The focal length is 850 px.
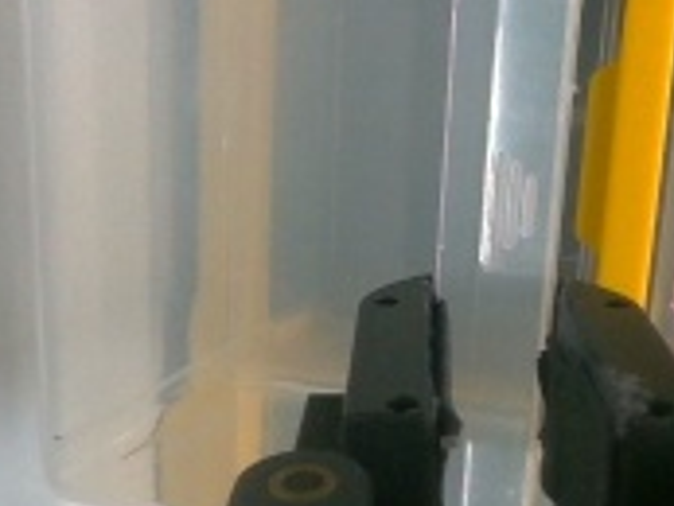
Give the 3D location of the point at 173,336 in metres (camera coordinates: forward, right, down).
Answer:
(0.194, -0.036, 0.019)

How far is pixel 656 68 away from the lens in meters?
0.182

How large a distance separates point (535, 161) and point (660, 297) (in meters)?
0.125

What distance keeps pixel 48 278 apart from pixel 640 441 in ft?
0.444

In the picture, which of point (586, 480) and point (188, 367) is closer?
point (586, 480)

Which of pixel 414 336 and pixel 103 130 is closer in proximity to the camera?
pixel 414 336

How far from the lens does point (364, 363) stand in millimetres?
86

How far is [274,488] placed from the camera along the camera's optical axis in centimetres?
7.0

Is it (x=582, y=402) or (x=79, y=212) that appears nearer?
(x=582, y=402)

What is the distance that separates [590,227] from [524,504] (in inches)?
4.41

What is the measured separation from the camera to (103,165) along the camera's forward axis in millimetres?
182

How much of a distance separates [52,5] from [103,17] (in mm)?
12

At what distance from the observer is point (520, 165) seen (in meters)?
0.085

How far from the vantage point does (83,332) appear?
18.2 centimetres

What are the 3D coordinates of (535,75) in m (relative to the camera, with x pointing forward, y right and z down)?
(0.083, 0.020, -0.017)

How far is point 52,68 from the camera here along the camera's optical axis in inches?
6.68

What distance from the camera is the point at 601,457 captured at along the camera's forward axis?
73 millimetres

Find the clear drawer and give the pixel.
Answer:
(247,192)
